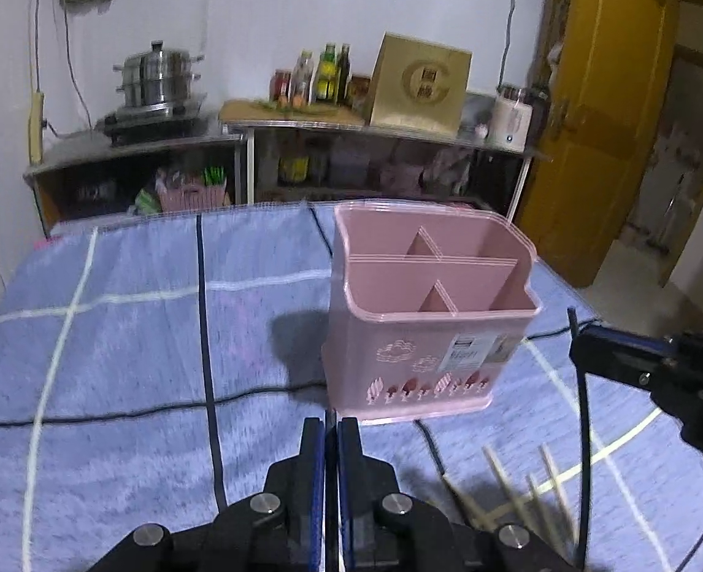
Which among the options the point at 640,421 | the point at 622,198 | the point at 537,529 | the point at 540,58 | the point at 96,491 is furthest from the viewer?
the point at 622,198

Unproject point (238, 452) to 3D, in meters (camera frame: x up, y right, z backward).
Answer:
(-0.118, -0.081, -0.244)

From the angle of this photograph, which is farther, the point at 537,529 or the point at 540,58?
the point at 540,58

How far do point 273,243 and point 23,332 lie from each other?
0.329 meters

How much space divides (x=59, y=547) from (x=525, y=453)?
370mm

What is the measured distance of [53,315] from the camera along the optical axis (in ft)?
1.060

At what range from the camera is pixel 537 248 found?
1643 mm

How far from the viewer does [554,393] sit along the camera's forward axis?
330 mm

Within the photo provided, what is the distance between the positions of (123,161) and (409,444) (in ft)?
4.107

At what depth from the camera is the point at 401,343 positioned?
0.241 meters

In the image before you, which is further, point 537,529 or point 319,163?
point 319,163

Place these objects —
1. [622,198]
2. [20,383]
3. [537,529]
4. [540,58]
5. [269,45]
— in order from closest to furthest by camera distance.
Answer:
[537,529], [20,383], [269,45], [540,58], [622,198]

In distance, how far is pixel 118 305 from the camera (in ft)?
1.149

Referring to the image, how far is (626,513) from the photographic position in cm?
22.2

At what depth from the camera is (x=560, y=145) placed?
1.336 metres

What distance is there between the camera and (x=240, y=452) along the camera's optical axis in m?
0.244

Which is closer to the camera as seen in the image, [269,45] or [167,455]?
[167,455]

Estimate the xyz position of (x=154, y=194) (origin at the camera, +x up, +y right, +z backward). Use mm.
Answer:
(317, -637, -1098)

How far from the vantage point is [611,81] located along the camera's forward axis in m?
1.195

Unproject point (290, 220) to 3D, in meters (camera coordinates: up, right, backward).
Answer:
(0.092, -0.084, -0.520)

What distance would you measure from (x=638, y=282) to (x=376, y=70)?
8.168 feet

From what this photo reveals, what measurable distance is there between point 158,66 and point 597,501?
1.381m

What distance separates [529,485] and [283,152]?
1388 millimetres
